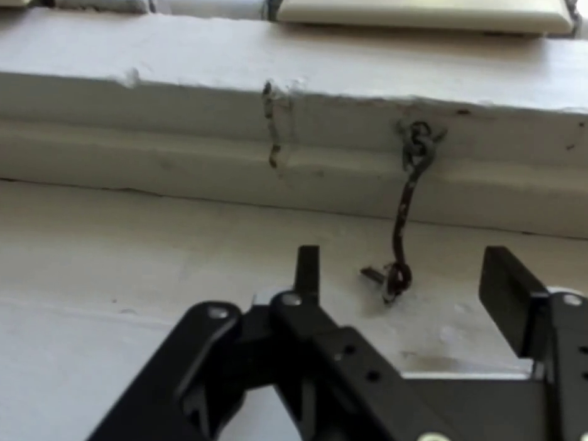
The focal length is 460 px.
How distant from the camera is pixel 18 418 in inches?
6.73

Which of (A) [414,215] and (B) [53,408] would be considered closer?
(B) [53,408]

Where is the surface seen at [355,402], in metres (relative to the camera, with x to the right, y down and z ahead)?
(0.011, 0.032, 0.080)

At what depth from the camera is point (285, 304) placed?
0.12m

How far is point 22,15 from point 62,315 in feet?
0.43

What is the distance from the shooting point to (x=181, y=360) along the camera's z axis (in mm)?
98

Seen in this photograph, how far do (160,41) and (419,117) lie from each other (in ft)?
0.36

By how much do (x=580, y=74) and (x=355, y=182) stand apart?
93 millimetres

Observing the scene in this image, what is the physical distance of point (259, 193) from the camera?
21.2cm

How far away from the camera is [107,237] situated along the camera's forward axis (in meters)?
0.21

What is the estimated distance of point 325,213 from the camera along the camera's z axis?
215 mm

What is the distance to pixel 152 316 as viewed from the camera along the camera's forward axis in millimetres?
190

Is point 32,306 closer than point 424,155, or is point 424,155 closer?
point 424,155

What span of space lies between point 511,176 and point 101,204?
0.606ft

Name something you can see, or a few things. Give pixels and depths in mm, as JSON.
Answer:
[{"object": "rusty hook", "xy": [402, 210], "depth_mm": 177}]

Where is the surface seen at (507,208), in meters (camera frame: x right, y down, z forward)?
(0.090, -0.005, 0.190)

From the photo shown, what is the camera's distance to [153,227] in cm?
21.7
